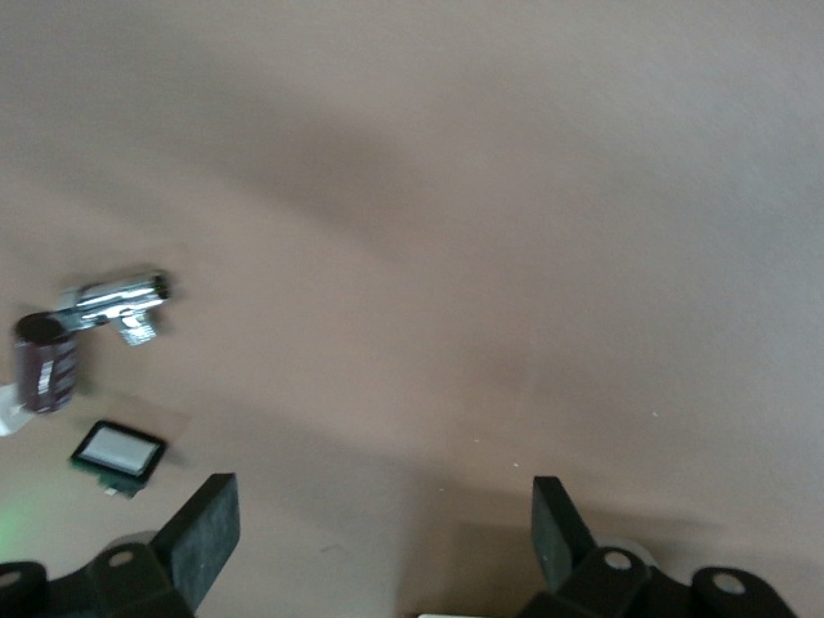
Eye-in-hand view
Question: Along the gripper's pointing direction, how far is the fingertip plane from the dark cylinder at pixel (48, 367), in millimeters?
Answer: 130 mm

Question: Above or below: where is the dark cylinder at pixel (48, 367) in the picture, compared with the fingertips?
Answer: above

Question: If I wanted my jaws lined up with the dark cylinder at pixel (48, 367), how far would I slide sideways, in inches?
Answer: 8.2 in left

